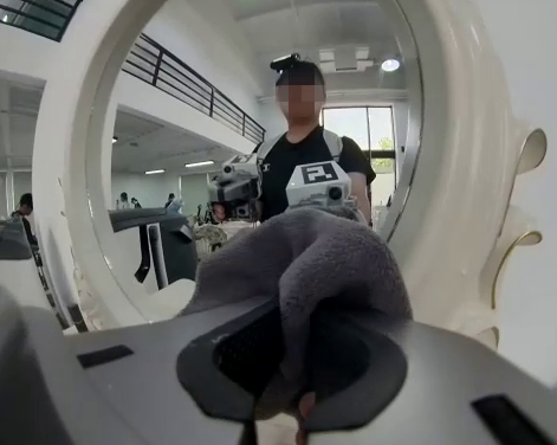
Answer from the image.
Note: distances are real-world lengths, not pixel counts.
distance from pixel 318,278 to pixel 326,242:
0.019 m.
pixel 321,324 depth value:
0.086 m.
pixel 326,242 camera distance:
0.090 m.
camera range to pixel 315,288:
0.087 m.
distance camera to pixel 318,278:
0.086 m.
camera depth of pixel 306,227:
0.098 m.
estimated 3D distance, pixel 315,288 to pixel 387,252:
0.042 m.
